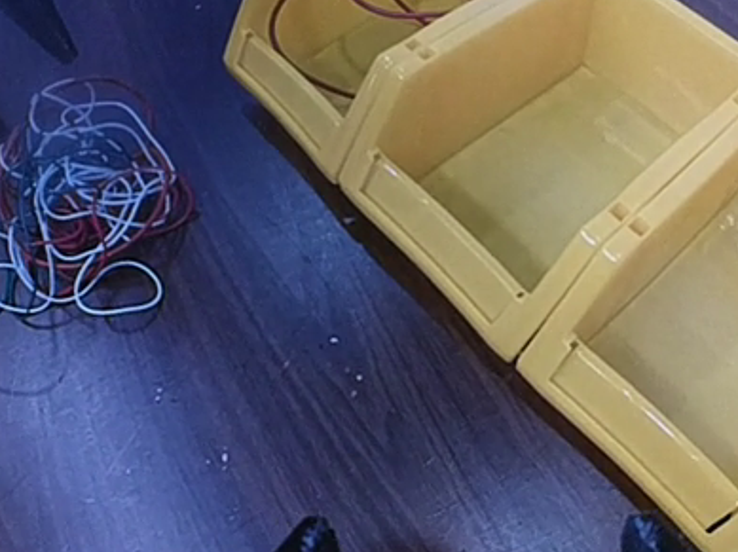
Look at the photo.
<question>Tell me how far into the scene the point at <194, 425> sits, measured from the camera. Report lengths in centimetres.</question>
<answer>About 29.2 cm from the camera.</answer>
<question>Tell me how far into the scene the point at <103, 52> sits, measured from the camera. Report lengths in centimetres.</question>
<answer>About 42.8 cm from the camera.</answer>
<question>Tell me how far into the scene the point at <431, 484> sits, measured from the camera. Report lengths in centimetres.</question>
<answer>About 26.6 cm from the camera.</answer>
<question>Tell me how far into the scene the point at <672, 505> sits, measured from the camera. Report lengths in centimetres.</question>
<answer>About 21.6 cm from the camera.</answer>
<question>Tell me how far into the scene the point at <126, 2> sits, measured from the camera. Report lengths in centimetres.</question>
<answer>About 45.4 cm from the camera.</answer>
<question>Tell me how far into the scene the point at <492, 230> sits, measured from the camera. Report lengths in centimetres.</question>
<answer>About 31.4 cm from the camera.</answer>
